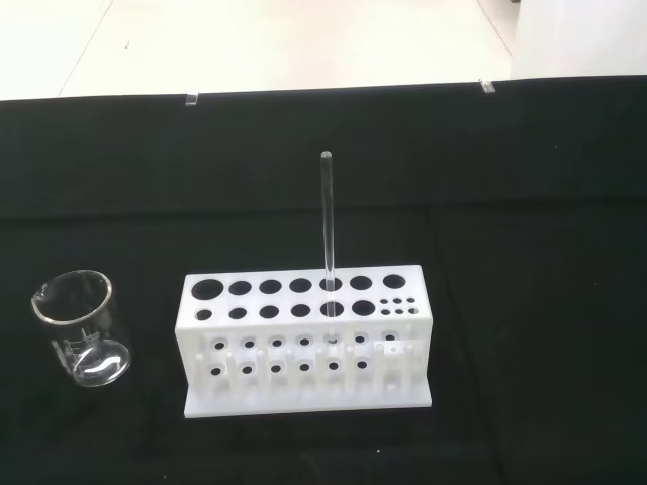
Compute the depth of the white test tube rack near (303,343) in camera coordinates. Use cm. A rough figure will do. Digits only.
56

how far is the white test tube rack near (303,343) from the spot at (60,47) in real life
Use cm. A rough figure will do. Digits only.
251

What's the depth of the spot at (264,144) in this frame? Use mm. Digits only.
933

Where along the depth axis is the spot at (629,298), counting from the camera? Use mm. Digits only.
682

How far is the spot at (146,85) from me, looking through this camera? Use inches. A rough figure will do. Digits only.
93

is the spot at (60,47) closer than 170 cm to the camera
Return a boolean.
False

